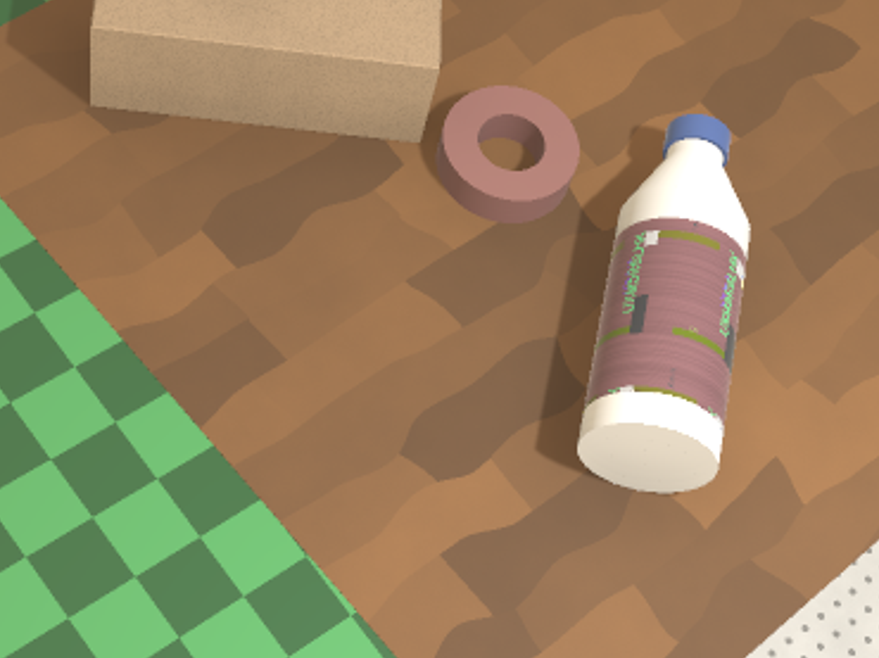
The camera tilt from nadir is 31°.
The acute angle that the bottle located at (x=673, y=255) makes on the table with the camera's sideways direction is 79°.
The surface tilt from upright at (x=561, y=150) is 90°.
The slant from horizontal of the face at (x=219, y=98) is 90°.
